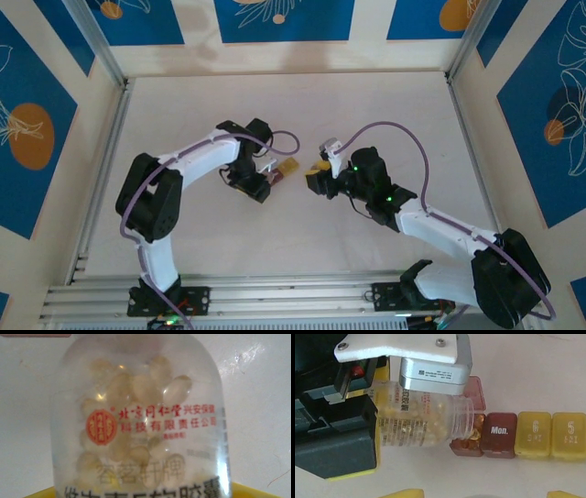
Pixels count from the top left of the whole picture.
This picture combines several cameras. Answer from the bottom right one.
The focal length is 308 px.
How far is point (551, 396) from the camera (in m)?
0.30
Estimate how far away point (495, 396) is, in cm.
31.7
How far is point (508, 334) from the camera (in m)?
0.37
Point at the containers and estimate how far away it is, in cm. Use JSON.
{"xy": [534, 435], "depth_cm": 25.2}
